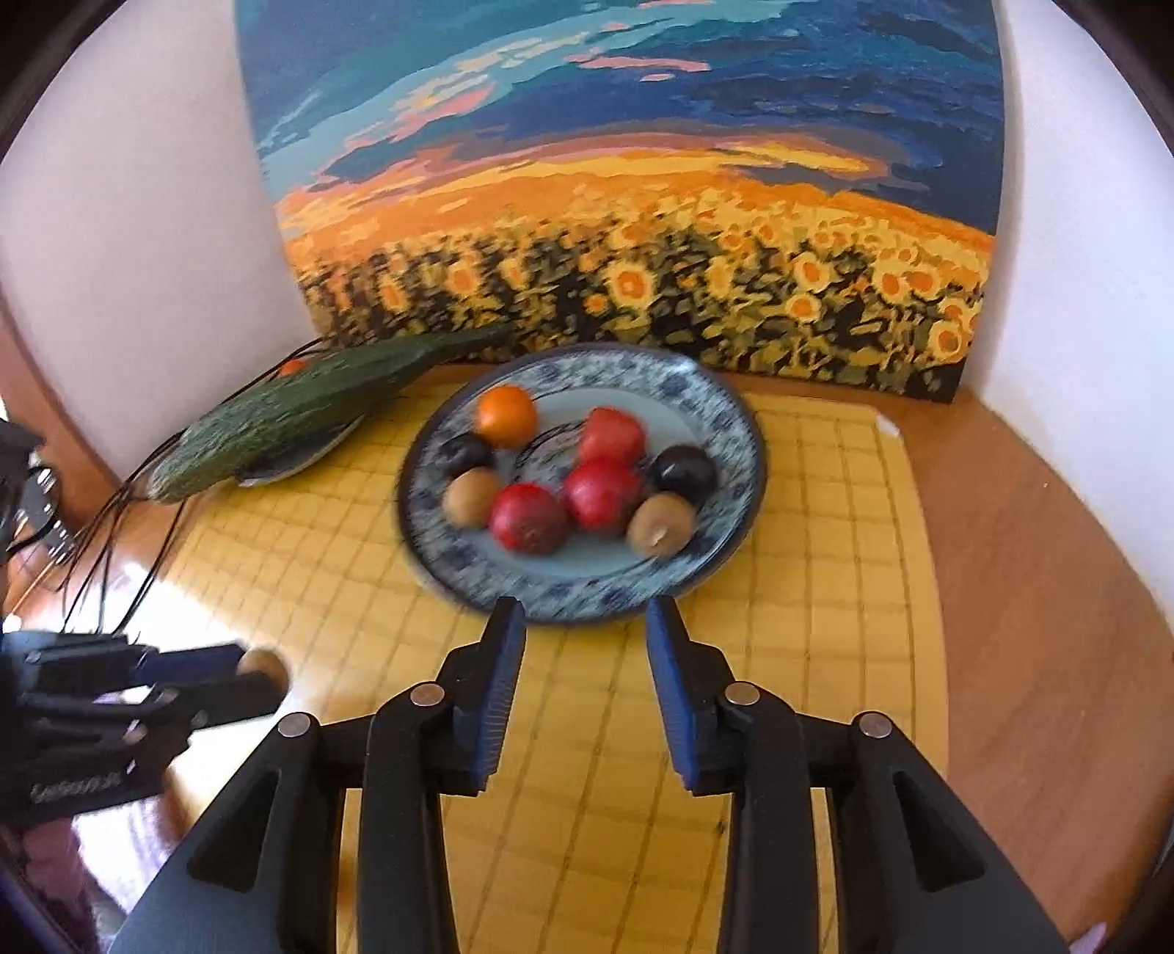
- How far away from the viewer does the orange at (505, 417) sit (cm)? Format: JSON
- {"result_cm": 21.5}
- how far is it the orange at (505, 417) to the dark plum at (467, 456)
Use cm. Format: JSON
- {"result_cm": 2.8}
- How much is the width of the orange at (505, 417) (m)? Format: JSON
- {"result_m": 0.033}
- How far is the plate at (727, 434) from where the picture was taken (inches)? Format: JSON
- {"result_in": 8.3}
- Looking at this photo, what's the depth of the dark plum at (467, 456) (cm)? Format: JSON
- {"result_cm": 20.4}
